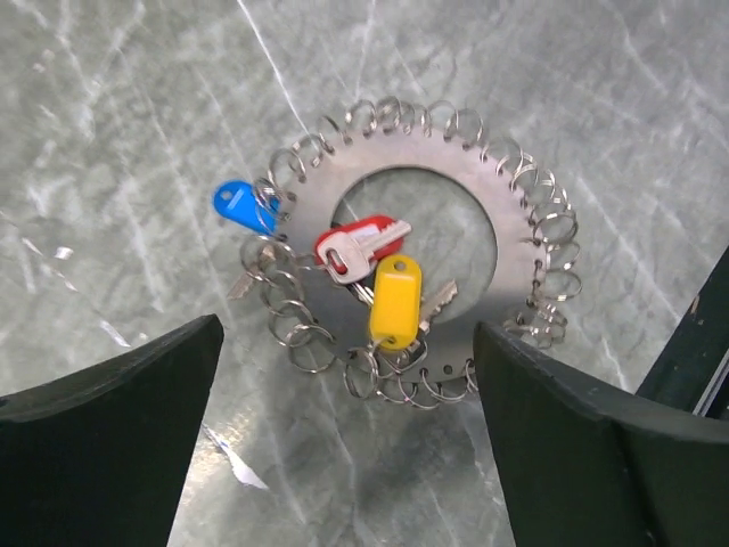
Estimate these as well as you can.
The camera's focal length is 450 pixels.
### I need the small silver key at <244, 284> at the red key at <368, 227>. Do I move it left or right in the picture?
right

### Horizontal direction for moving the yellow-orange key at <395, 308> to the small silver key at <244, 284>? (left/right)
left

### Is the yellow-orange key at <395, 308> narrow enough to fit between gripper fingers that open to 0.4 inches? Reply YES or NO.
NO

